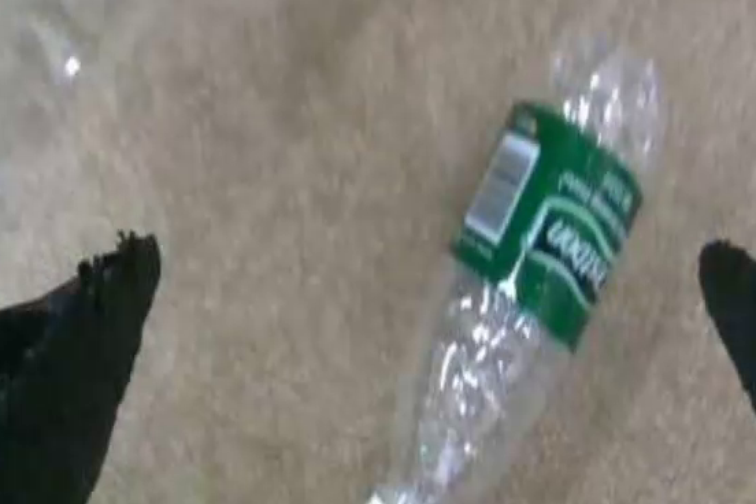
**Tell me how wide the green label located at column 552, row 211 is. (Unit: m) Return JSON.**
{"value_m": 0.056}

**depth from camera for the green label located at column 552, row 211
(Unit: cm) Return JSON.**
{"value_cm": 24.5}

